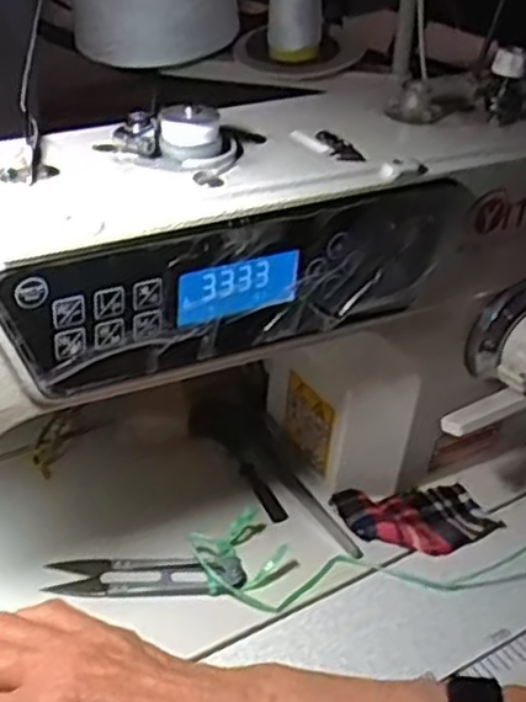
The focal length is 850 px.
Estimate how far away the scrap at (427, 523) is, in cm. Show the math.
Edges: (348, 528), (501, 520)
True span ~ 8.8 cm
Apparent span = sqrt((501 - 348)**2 + (528 - 520)**2) = 153 px
Distance from the camera = focal length * true span / apparent span = 850 * 8.8 / 153 = 48.9 cm
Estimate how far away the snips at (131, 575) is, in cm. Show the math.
Edges: (42, 588), (243, 585)
True span ~ 10.5 cm
Apparent span = sqrt((243 - 42)**2 + (588 - 585)**2) = 201 px
Distance from the camera = focal length * true span / apparent span = 850 * 10.5 / 201 = 44.4 cm
